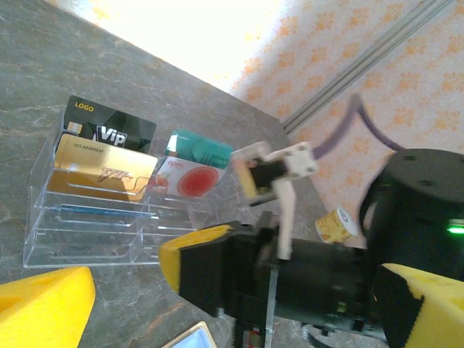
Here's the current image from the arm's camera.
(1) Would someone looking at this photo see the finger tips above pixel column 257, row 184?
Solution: no
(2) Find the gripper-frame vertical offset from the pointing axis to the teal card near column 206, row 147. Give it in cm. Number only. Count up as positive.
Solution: -4.7
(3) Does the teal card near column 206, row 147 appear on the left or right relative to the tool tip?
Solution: left
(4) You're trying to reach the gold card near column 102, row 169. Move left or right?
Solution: left
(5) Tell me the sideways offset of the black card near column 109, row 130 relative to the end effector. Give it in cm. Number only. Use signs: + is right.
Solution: -11.7
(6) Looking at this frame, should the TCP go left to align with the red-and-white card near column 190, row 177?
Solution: yes
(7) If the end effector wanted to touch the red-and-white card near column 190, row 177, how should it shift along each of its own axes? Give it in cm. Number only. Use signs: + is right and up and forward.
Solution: -5.0, -7.9, 23.4
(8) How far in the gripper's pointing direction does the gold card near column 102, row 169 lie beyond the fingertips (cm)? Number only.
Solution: 17.1
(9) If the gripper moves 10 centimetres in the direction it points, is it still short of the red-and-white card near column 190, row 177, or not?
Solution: yes
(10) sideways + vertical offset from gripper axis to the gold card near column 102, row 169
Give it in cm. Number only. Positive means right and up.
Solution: -12.2, -3.9
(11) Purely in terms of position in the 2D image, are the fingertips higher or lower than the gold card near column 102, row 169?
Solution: lower
